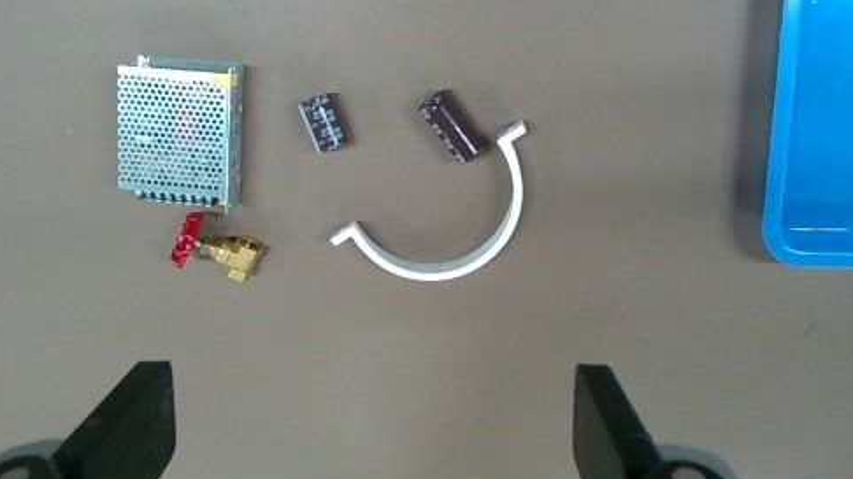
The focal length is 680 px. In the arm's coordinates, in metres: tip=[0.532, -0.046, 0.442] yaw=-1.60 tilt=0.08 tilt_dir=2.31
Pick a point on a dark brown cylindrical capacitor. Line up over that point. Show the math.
Dark brown cylindrical capacitor: at (443, 114)
Spot straight below the gripper: (435, 140)
Gap right in the image ≈ 0.008 m
Gap up in the image ≈ 0.025 m
Image right, in the arm's axes = (cos(yaw), sin(yaw)) = (cos(-1.60), sin(-1.60)) = (-0.029, -1.000)
Image up, in the arm's axes = (-sin(yaw), cos(yaw)) = (1.000, -0.029)
Move = gap right × image right + gap up × image up = 0.008 × (-0.029, -1.000) + 0.025 × (1.000, -0.029) = (0.025, -0.009) m
Target = tip + move = (0.532, -0.046) + (0.025, -0.009) = (0.557, -0.055) m
Length of the move = √(0.025² + (-0.009)²) = 0.027 m
Lined up before the move (within 0.02 m)? 0.027 ≥ 0.02, so no
